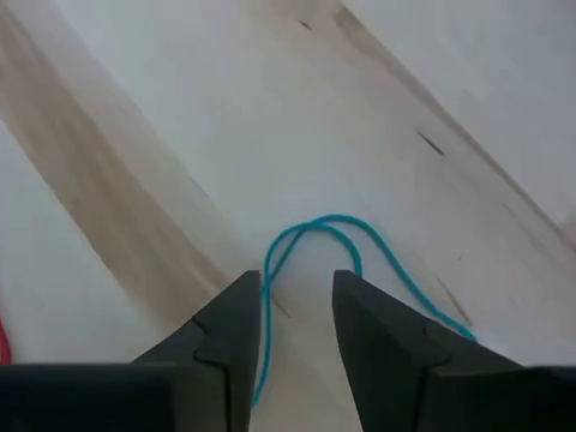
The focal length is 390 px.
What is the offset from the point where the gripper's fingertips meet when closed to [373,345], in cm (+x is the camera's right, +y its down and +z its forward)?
(1.4, 0.7, -3.1)

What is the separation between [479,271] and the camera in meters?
0.139

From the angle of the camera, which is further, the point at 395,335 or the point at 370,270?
the point at 370,270

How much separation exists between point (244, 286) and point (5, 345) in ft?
0.328

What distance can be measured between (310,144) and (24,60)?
0.118 meters

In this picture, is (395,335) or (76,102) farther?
(76,102)

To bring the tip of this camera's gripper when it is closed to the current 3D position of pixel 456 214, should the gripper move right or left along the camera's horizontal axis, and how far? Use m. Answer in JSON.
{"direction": "right", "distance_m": 0.057}

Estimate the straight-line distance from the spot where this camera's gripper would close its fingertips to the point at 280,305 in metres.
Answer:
0.029

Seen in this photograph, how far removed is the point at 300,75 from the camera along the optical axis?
0.149m

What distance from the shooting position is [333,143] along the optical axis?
14.5 cm

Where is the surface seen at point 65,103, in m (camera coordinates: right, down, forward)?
(-0.086, -0.043, 0.144)

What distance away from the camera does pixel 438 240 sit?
0.140 m

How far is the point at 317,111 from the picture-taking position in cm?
14.6

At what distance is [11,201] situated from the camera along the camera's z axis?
0.138 metres

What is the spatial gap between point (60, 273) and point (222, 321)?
3.65 inches

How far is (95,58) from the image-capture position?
147 mm

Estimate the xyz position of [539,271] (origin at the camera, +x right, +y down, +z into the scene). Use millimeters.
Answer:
(86, 19, 140)

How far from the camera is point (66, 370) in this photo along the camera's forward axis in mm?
34

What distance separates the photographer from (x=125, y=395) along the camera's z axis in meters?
0.035

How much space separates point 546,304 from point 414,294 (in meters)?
0.045

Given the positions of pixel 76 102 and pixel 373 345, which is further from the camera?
pixel 76 102

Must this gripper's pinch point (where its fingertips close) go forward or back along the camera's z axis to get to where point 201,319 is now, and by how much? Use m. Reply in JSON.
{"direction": "back", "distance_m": 0.036}

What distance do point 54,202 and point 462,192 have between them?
14.9 centimetres

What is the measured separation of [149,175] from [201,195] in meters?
0.021

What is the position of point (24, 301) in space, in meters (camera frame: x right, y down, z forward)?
(-0.094, 0.031, 0.132)
